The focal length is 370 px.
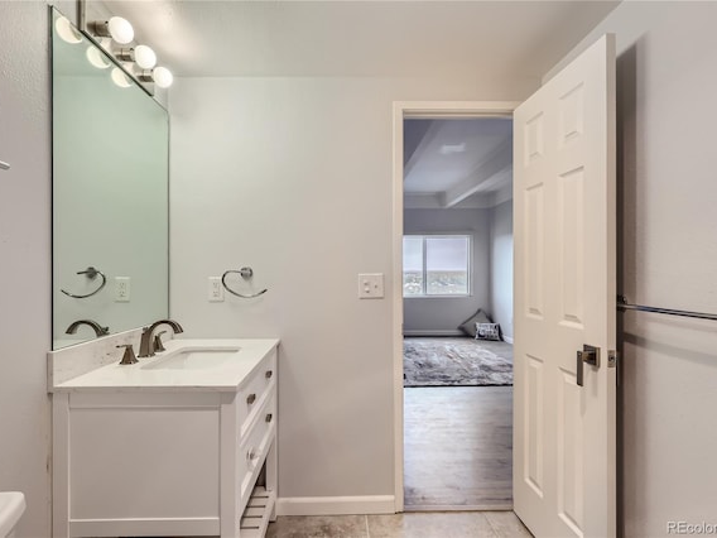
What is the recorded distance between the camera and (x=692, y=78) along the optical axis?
116cm

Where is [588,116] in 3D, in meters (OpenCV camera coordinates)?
(0.83, -0.55, 1.36)

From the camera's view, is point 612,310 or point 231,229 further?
point 231,229

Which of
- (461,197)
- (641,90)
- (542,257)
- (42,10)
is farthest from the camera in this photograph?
(461,197)

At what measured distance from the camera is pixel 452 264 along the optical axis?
7.21m

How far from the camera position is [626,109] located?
1.40 meters

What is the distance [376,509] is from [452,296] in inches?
218

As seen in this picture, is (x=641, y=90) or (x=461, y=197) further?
(x=461, y=197)

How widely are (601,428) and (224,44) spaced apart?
2152 mm

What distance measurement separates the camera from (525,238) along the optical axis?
5.84 ft

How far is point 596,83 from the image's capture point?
1326 millimetres

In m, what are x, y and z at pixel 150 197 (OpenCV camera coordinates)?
(-0.99, -0.34, 1.71)

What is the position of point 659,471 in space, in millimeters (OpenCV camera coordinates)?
(1009, 681, 1272)

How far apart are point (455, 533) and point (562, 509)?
0.52 meters

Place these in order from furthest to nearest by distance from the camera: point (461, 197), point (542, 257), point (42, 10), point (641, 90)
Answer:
1. point (461, 197)
2. point (542, 257)
3. point (641, 90)
4. point (42, 10)

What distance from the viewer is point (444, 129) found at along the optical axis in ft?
11.2

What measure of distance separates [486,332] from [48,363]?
20.9 ft

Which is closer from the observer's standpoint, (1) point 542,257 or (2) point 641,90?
(2) point 641,90

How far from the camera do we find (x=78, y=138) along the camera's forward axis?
126cm

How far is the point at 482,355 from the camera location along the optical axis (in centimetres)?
540

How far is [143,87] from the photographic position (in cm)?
163

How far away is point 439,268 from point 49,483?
6.62 metres

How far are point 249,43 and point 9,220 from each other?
1176mm
